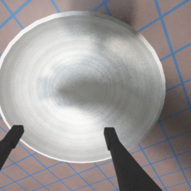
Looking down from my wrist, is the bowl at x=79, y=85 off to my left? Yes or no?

no

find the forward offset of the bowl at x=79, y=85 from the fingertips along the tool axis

Roughly 8.4 centimeters.

